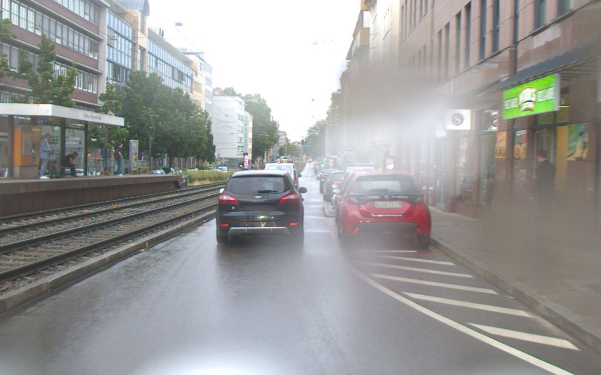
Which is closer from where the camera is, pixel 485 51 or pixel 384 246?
pixel 384 246

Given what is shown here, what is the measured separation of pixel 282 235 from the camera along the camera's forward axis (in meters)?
14.0

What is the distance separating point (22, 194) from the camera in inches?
951

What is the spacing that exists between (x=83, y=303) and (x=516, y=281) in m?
5.34

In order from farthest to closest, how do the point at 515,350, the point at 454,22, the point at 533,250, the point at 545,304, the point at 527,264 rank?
the point at 454,22
the point at 533,250
the point at 527,264
the point at 545,304
the point at 515,350

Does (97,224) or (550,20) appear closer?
(550,20)

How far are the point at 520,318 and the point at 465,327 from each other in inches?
31.4

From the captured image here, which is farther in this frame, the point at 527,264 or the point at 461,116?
the point at 461,116

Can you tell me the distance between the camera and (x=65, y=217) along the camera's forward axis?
83.1 feet

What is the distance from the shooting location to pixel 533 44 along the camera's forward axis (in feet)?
52.4

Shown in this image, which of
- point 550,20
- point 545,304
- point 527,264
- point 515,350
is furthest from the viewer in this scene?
point 550,20

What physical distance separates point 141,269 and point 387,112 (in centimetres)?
3789

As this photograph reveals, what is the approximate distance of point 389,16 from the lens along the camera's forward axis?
49138 millimetres

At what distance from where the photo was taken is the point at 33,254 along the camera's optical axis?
577 inches

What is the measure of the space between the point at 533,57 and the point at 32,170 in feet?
70.8

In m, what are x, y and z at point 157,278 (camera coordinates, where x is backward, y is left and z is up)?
(-10.71, 2.06, -1.25)

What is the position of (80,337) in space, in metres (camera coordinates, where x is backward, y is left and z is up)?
(-6.97, 2.06, -1.34)

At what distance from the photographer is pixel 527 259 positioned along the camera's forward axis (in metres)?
11.4

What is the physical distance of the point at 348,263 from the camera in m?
12.3

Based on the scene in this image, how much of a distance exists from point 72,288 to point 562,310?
6.13 m

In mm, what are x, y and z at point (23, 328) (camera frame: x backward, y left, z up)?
(-7537, 2804, -1355)

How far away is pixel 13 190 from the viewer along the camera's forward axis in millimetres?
23398

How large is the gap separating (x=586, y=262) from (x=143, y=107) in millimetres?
69426
